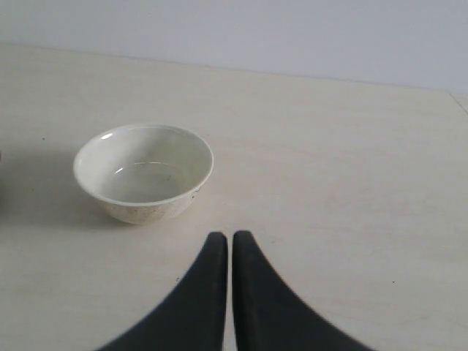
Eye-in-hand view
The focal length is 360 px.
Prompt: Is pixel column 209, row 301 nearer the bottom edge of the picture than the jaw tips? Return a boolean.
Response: true

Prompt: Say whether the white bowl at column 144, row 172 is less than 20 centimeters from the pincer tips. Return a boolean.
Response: false

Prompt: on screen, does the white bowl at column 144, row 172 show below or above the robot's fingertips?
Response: above

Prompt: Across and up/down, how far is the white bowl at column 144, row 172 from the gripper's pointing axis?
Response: left 9.5 centimeters / down 7.9 centimeters

